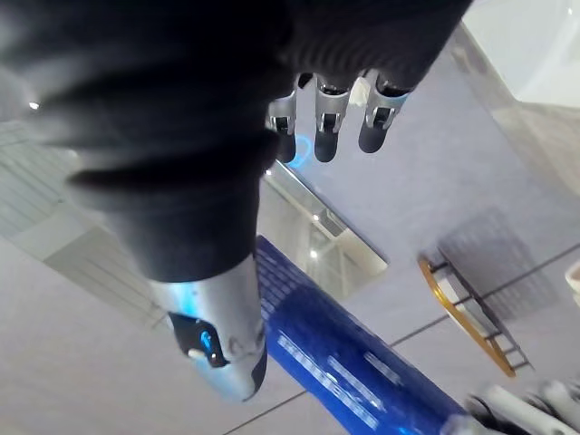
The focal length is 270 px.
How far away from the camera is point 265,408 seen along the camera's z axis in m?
0.792

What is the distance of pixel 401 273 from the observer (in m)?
0.590

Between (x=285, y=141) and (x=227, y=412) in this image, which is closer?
(x=285, y=141)

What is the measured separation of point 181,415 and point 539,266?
3.295 feet

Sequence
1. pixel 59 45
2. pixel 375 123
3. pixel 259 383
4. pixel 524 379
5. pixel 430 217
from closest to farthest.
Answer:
pixel 59 45 < pixel 259 383 < pixel 375 123 < pixel 430 217 < pixel 524 379

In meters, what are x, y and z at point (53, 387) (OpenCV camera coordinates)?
(-0.680, 0.476, 0.799)

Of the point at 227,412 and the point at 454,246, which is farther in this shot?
the point at 227,412

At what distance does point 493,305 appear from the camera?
0.616 metres

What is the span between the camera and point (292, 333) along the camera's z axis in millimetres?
118

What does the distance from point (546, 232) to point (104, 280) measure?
0.932 m

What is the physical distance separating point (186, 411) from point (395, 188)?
0.855m

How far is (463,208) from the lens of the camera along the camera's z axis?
1.681 feet

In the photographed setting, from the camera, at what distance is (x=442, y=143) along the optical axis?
1.514ft

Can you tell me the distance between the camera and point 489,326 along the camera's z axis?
2.095 ft

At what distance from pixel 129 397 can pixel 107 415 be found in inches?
5.68

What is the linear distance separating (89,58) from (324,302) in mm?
115

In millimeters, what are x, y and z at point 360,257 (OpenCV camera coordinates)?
(166, 64, 579)

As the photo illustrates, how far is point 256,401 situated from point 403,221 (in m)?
0.641

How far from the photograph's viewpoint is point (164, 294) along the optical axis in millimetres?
62

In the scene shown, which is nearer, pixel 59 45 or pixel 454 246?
pixel 59 45

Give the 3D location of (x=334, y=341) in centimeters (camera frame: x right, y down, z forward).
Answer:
(2.2, 4.8, 11.5)

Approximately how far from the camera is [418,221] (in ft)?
1.740

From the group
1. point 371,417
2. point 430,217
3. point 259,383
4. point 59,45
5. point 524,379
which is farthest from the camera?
point 524,379
